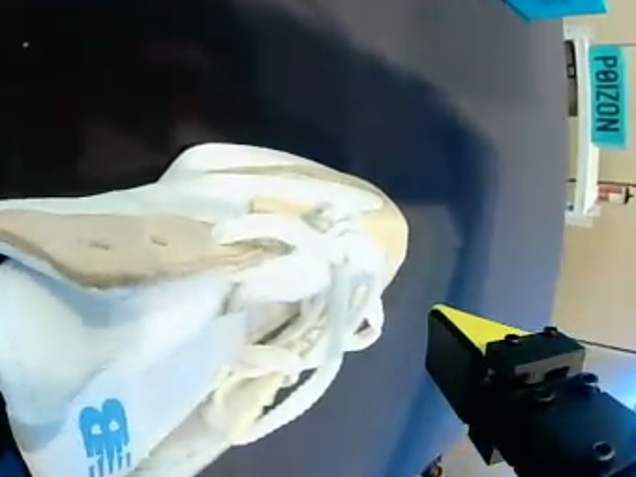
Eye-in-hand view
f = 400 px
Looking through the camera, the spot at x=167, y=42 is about one hundred sixty-one millimetres away.
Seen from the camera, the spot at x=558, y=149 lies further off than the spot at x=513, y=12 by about two hundred twenty-three millimetres.
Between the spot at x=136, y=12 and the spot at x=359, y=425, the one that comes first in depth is the spot at x=136, y=12.
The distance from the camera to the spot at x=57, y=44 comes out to one hundred twenty-six millimetres.
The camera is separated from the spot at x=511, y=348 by eighty-four millimetres.
